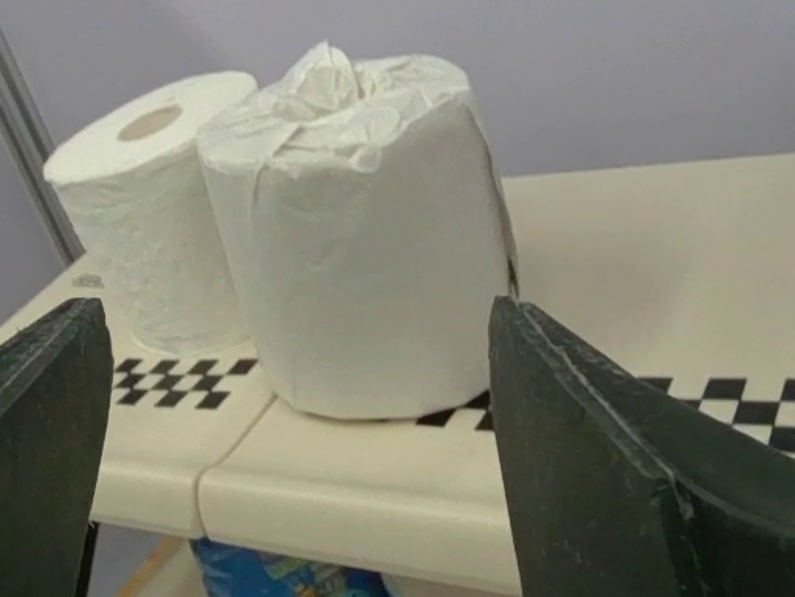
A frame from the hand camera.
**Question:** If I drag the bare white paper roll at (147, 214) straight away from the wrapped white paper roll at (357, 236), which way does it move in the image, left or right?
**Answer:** left

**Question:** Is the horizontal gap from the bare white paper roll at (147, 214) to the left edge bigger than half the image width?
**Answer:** no

